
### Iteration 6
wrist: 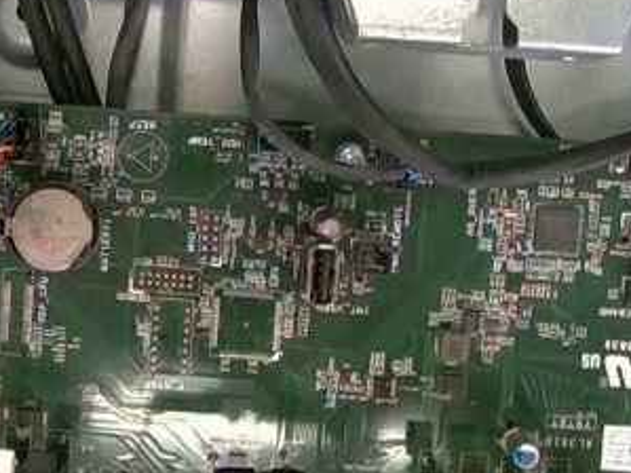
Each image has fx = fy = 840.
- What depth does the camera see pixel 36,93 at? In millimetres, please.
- approx. 214 mm
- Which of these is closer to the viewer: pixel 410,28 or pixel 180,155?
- pixel 410,28

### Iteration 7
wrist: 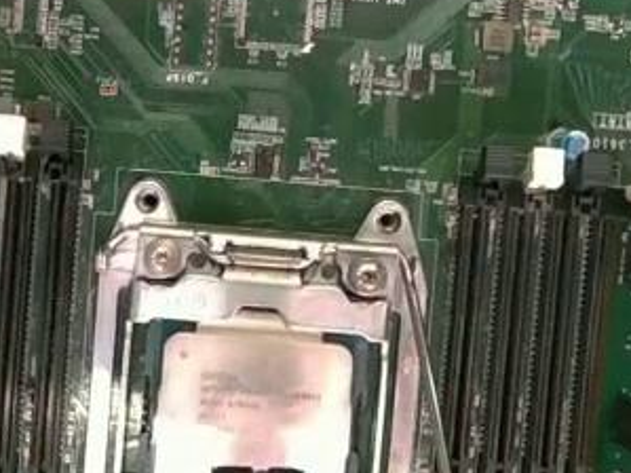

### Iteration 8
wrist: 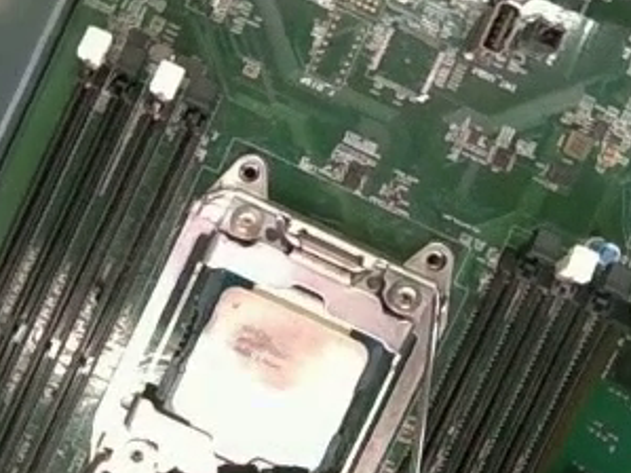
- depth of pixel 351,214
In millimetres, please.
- approx. 231 mm
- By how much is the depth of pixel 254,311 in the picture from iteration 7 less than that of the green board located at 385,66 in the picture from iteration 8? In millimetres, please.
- 40 mm

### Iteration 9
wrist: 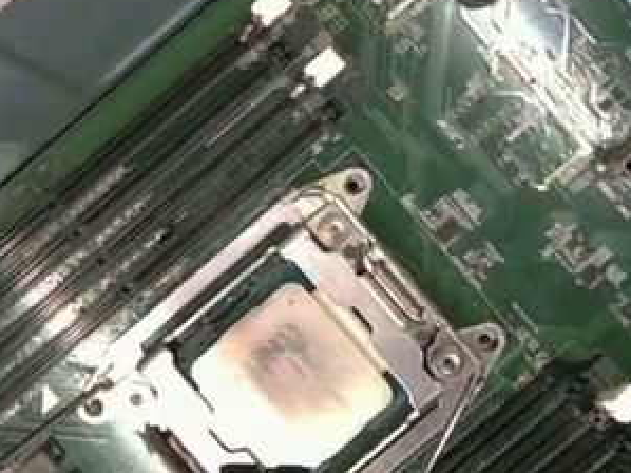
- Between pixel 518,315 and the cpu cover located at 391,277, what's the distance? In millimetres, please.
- approx. 38 mm
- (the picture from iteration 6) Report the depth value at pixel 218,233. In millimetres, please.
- approx. 205 mm

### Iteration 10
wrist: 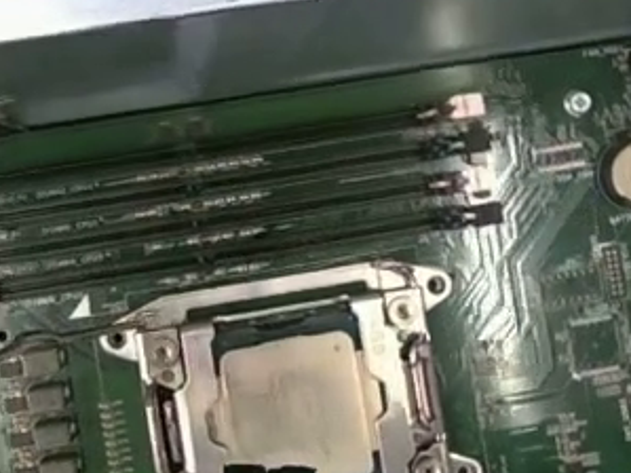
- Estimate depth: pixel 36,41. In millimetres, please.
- approx. 92 mm
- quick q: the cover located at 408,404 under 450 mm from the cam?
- yes
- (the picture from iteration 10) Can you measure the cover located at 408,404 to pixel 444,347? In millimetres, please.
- approx. 21 mm
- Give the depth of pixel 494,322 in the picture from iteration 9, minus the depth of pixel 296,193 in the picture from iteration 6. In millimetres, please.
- 31 mm
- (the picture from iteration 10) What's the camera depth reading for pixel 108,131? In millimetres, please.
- approx. 234 mm
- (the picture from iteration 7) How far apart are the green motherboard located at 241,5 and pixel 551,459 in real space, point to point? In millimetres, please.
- approx. 126 mm
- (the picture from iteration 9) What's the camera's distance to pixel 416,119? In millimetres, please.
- approx. 231 mm
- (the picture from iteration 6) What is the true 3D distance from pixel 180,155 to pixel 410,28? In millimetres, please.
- approx. 93 mm
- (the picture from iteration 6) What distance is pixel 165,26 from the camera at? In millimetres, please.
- approx. 213 mm
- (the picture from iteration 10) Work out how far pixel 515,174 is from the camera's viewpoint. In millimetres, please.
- approx. 257 mm
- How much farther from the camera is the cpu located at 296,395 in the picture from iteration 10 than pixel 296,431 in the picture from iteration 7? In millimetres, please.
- 48 mm
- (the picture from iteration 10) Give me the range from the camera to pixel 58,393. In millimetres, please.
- approx. 229 mm
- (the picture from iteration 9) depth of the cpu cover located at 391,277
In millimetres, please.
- approx. 227 mm
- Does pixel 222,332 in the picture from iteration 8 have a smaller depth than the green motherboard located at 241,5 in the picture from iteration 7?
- no
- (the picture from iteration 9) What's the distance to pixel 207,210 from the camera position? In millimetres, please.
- approx. 226 mm
